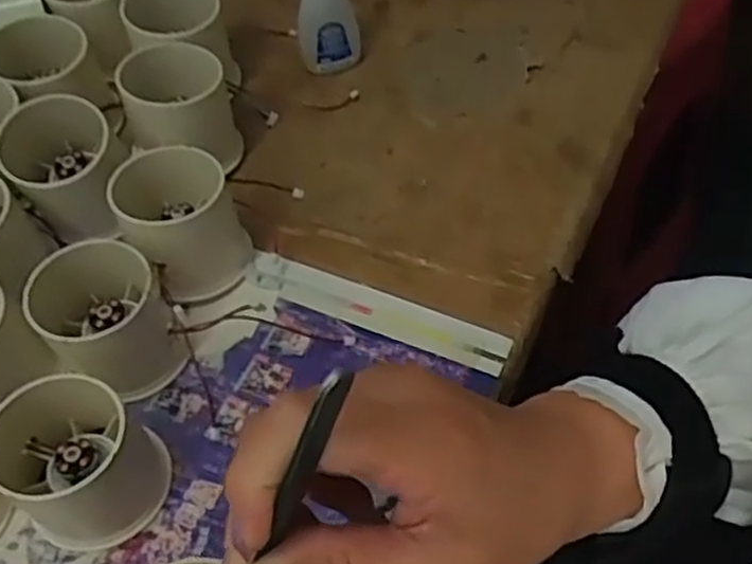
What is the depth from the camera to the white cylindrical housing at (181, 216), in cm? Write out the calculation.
Opposite edges: (146, 150), (215, 298)
Physical size across the line of sight: about 7.7 cm
Size in the image = sqrt((215 - 146)^2 + (298 - 150)^2) = 163 px
Focal length: about 770 px
Depth = focal length * physical size / size in the image = 770 * 7.7 / 163 = 36.4 cm
